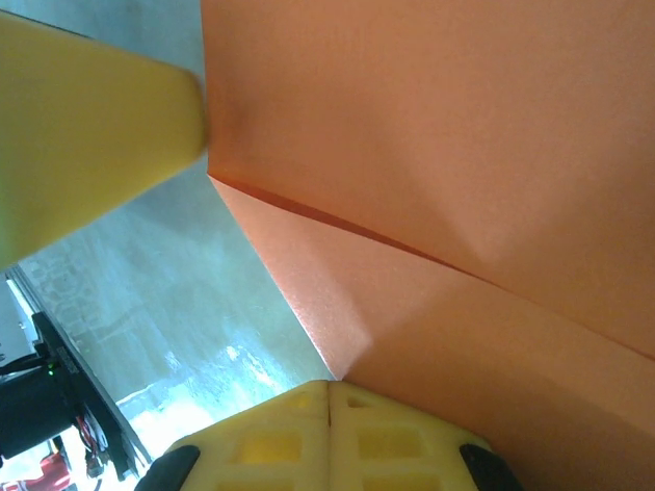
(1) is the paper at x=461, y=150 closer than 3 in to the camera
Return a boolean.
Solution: true
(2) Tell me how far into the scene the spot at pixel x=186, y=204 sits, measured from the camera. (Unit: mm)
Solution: roughly 117 mm
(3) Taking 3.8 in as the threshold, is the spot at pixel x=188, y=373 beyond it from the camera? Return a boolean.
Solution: true
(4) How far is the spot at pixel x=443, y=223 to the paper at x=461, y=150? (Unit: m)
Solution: roughly 0.011 m
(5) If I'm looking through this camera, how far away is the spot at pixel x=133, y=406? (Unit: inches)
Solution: roughly 9.7 in
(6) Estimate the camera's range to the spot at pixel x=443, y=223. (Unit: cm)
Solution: roughly 6.1 cm
